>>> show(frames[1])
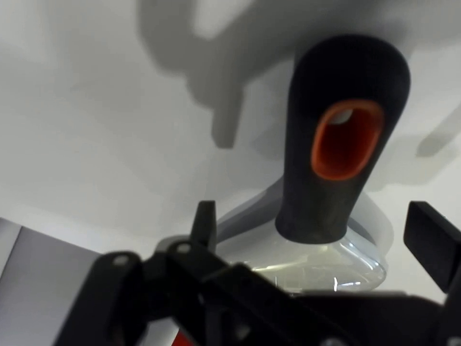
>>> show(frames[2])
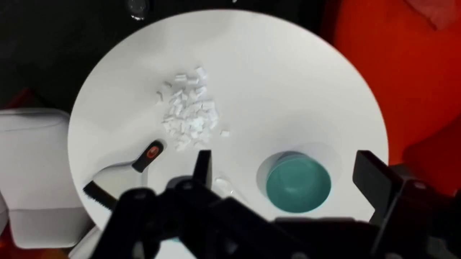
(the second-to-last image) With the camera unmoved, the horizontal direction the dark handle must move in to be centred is left.
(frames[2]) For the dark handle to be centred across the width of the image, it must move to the right.
